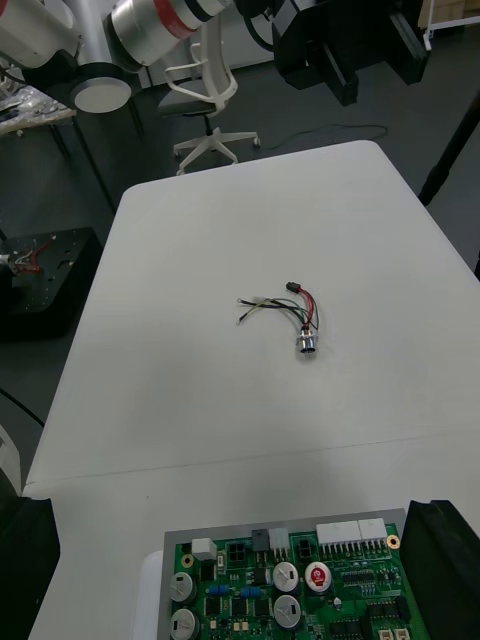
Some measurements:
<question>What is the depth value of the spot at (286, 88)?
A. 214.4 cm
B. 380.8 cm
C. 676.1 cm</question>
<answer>B</answer>
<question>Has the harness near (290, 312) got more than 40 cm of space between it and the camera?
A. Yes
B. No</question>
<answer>A</answer>
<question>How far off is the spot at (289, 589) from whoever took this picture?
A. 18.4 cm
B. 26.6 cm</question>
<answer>B</answer>
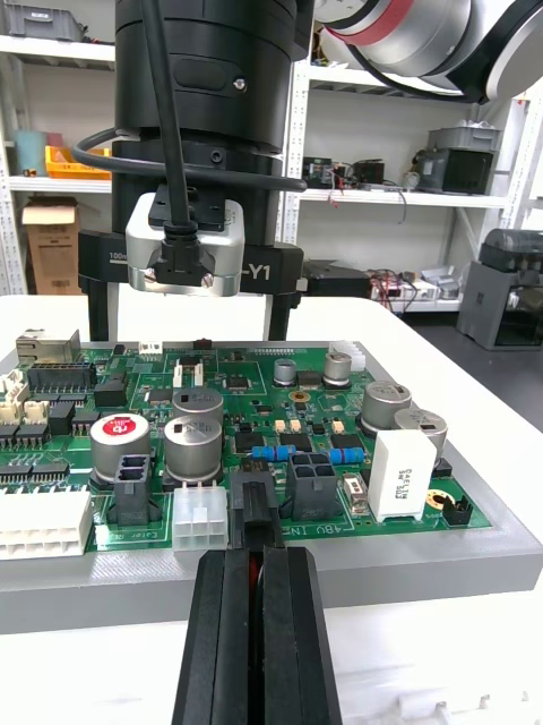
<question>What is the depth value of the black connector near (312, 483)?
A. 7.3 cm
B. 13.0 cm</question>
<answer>B</answer>
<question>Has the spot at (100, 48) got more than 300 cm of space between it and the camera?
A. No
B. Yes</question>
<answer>A</answer>
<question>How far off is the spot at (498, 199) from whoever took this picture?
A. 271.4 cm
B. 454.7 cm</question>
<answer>A</answer>
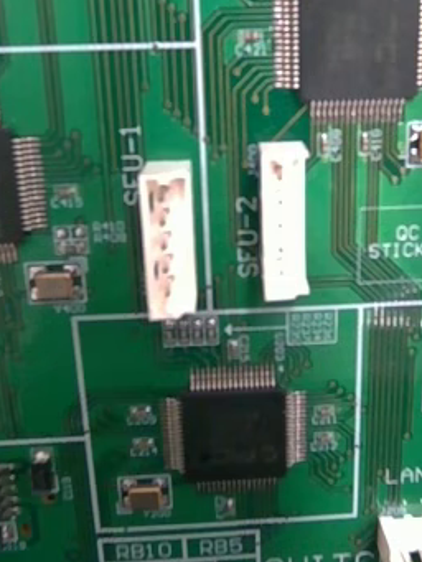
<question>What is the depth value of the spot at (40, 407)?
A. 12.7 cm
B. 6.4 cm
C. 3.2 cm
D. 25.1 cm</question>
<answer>B</answer>
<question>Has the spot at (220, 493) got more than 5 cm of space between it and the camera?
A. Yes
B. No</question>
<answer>A</answer>
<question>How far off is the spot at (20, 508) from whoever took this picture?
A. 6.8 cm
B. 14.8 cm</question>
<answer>A</answer>
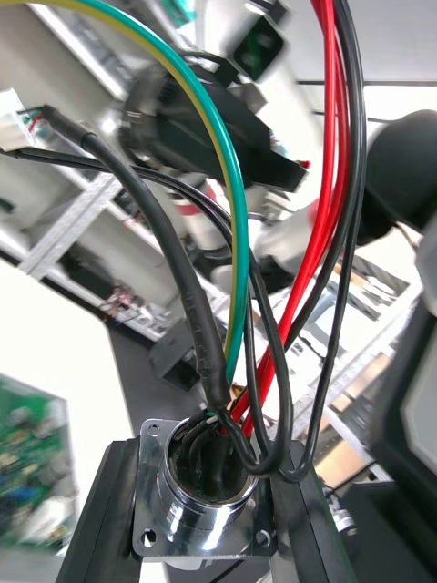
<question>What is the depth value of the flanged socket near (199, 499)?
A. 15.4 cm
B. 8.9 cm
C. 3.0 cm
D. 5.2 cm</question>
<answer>B</answer>
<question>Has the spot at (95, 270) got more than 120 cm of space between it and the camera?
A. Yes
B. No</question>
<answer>A</answer>
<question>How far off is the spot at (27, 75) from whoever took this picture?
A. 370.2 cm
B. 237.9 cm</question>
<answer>B</answer>
